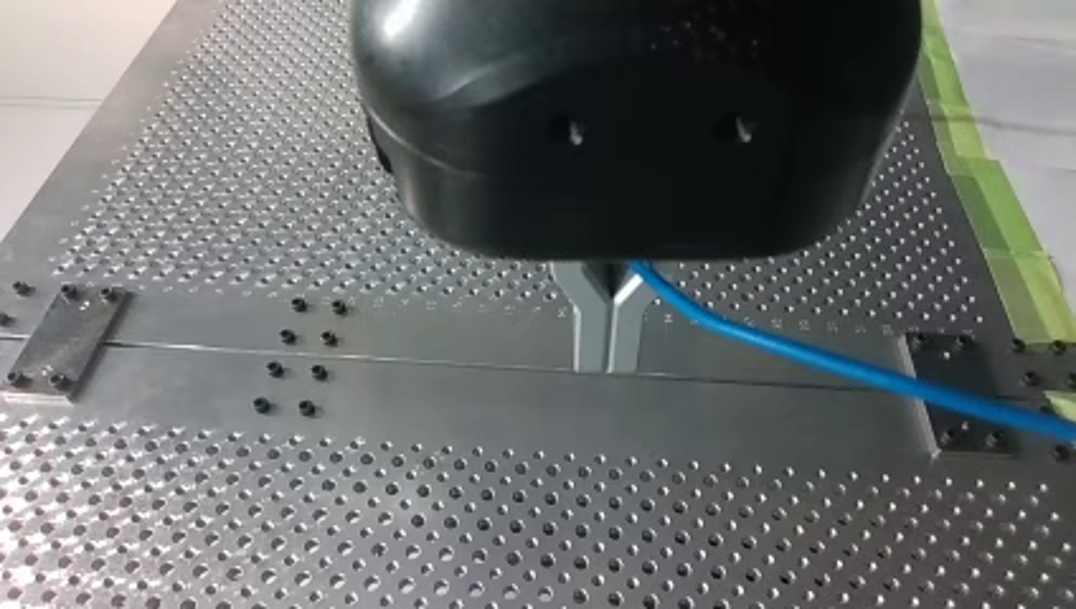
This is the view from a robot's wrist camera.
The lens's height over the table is 437 mm.
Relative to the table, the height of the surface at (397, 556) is 0 mm.
